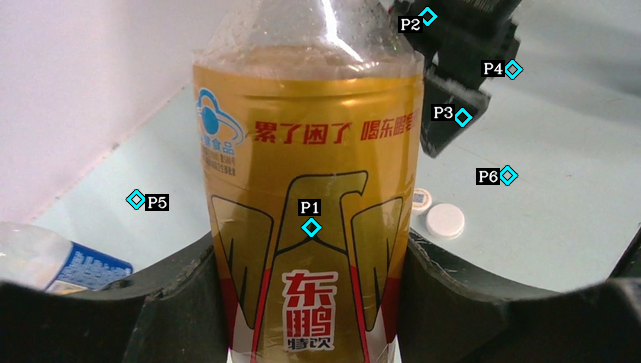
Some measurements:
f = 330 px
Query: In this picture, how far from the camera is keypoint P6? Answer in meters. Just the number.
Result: 0.366
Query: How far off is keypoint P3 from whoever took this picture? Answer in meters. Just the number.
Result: 0.242
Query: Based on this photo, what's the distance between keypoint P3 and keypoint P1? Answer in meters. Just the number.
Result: 0.204
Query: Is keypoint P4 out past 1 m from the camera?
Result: no
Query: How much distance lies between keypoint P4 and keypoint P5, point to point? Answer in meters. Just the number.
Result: 0.598
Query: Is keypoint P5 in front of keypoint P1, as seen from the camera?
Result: no
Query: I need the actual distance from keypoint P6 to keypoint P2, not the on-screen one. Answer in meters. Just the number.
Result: 0.227
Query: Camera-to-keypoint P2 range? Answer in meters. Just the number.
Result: 0.220
